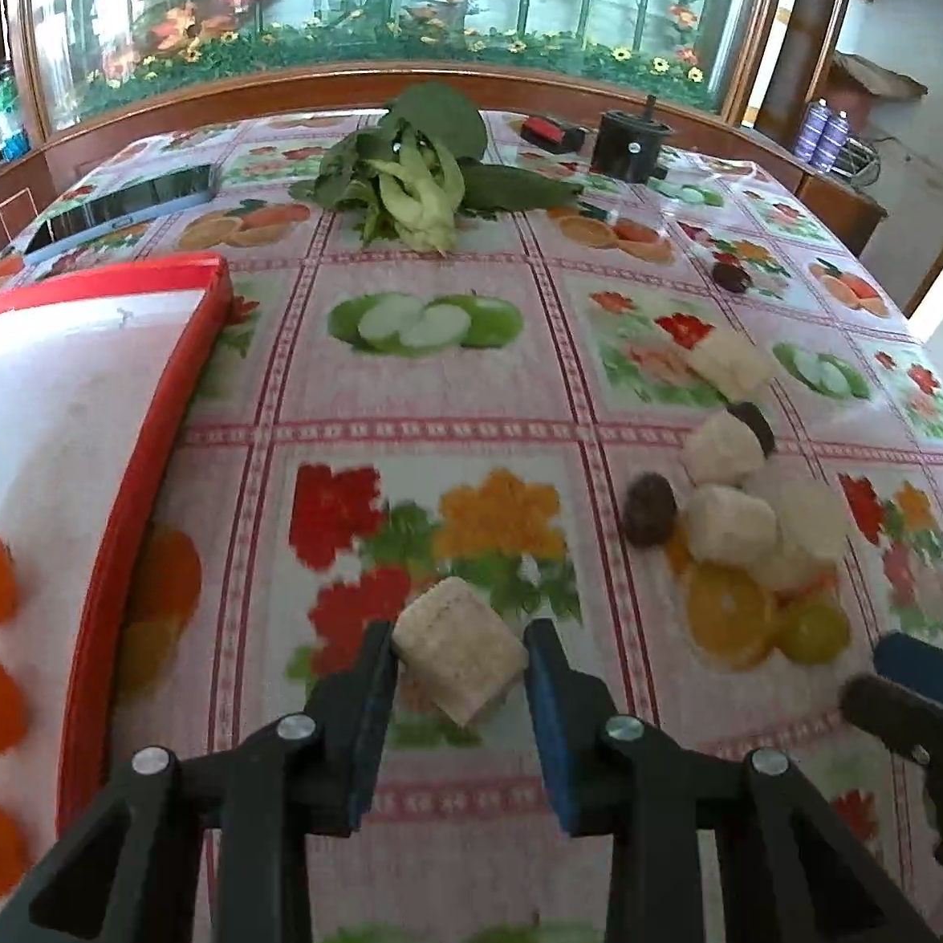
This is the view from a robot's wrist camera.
- If tape were laid horizontally from the left edge of the picture, which would it reach using less tape, the dark tablet or the lone date?
- The dark tablet
- To tow the dark tablet closer to the centre of the photo, which side of it should the rope be tied to, right or left?
- Right
- To make space for a caption beside the pale banana chunk, away from the black cylinder seen at column 631, row 142, should the image be padded on the left or right edge?
- Left
- To make the pale banana chunk as far from the camera as the dark tablet, which way would the pale banana chunk need to move, away from the camera or toward the camera?
- Away from the camera
- Turn this picture upside down. Is the black cylinder seen at column 631, row 142 then on the left or right of the pale banana chunk?
- Left
- Viewing this photo on a small screen that starts at the top and scrolls down, which of the black cylinder seen at column 631, row 142 or the pale banana chunk comes into view first?
- The black cylinder
